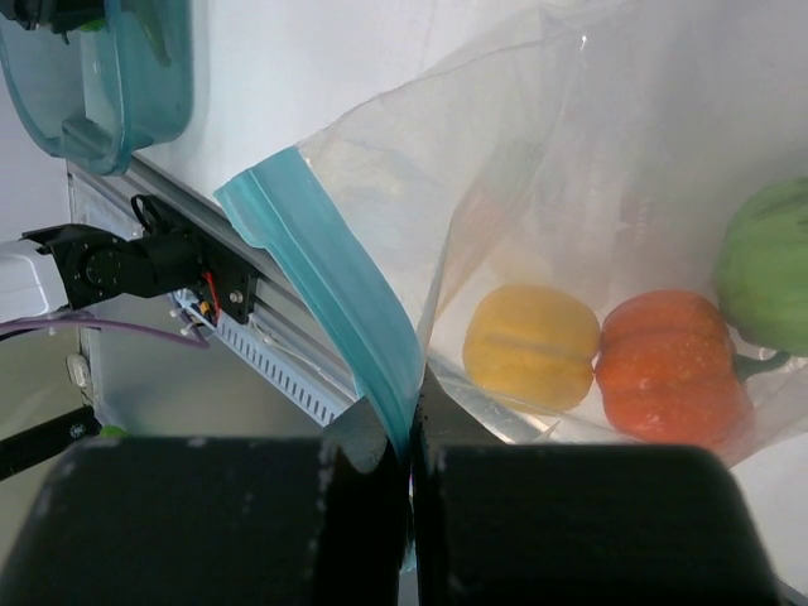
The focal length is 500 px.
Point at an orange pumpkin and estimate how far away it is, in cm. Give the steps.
Location: (669, 366)
Endpoints: (599, 387), (734, 360)
Apparent size = sqrt((734 - 599)^2 + (387 - 360)^2) = 138 px
True size ≈ 6.9 cm
Depth = focal length * true size / apparent size = 500 * 6.9 / 138 = 25.0 cm
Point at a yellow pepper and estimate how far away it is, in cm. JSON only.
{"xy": [530, 345], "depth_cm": 27.4}
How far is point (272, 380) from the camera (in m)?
0.532
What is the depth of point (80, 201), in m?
0.690
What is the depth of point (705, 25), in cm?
23.6
